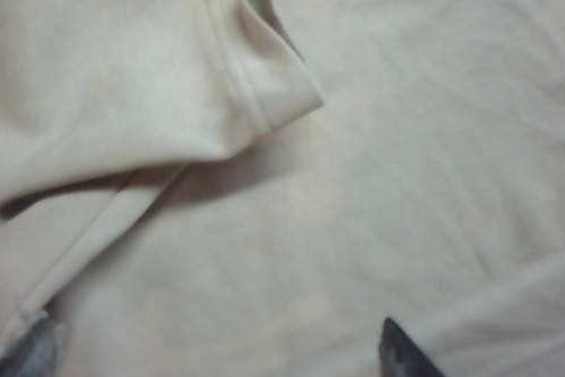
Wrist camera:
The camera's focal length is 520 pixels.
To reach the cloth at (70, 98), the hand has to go left.
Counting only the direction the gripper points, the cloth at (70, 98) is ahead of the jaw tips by 10 cm.
